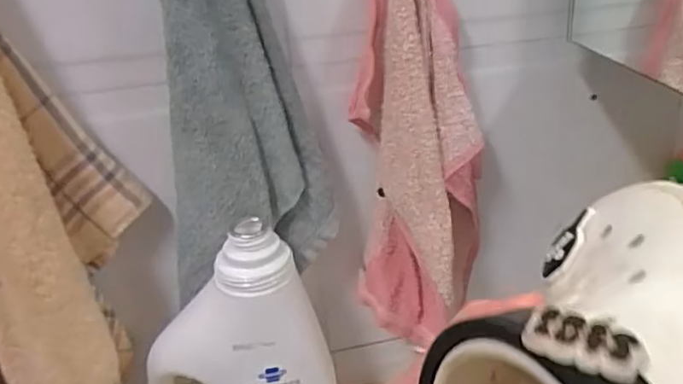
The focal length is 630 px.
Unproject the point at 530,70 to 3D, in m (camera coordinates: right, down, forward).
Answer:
(0.171, -0.110, 0.548)

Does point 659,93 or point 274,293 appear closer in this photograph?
point 274,293

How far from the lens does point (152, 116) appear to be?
20.66 inches

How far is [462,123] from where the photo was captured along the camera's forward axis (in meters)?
0.511

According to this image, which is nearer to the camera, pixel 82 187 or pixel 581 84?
pixel 82 187

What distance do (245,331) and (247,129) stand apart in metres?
0.156

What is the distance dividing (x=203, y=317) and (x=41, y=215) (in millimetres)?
136

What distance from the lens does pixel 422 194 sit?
50.7cm

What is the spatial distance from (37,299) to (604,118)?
1.644 ft

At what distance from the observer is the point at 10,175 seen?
44.0 centimetres

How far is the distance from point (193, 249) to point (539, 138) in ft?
1.099

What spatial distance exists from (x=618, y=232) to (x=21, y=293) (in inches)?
16.61

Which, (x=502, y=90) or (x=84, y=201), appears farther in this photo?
(x=502, y=90)

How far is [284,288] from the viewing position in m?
0.495

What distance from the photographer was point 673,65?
53.0cm

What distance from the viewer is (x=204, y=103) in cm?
46.6

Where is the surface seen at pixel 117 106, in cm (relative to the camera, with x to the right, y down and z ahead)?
(-17.4, -6.8, 51.7)

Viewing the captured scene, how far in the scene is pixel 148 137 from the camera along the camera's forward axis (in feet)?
1.757

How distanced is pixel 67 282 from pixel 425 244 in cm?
27.1

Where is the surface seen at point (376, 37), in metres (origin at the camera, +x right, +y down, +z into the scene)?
(0.029, -0.120, 0.487)

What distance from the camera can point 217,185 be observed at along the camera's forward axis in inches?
19.53
